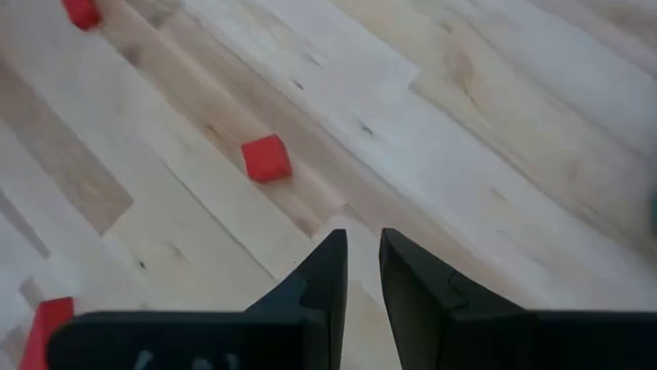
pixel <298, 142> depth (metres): 0.299
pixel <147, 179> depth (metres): 0.312
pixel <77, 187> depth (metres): 0.320
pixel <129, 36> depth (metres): 0.343
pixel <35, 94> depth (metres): 0.345
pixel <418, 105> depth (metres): 0.290
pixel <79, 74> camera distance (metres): 0.342
